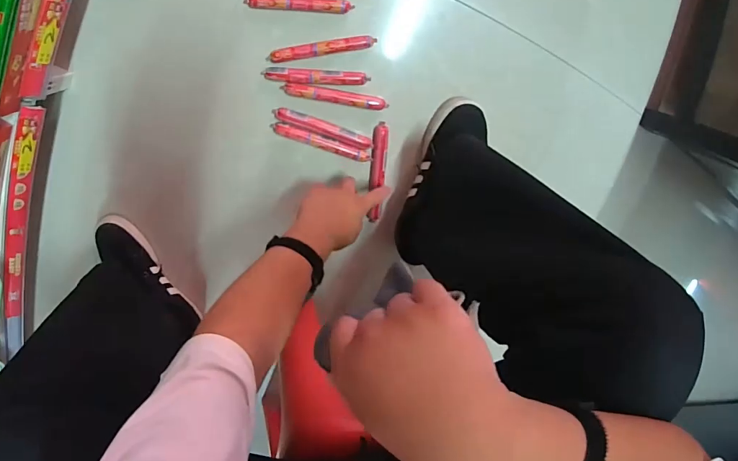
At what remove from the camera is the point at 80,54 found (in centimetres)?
60.8

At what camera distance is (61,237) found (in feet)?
2.332

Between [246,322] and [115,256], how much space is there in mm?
453

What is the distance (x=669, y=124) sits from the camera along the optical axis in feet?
2.566

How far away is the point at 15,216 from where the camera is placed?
53.7cm

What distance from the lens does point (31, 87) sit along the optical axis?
45.9 centimetres

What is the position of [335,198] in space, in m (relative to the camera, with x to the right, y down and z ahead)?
(-0.048, -0.047, 0.635)

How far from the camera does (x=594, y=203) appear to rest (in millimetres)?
913

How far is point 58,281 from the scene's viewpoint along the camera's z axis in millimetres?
735

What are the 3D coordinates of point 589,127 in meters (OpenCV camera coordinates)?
(0.448, -0.192, 0.796)

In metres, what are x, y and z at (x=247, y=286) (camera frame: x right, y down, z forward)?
(-0.123, 0.059, 0.441)

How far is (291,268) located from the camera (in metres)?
0.483

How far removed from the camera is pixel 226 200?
2.423ft
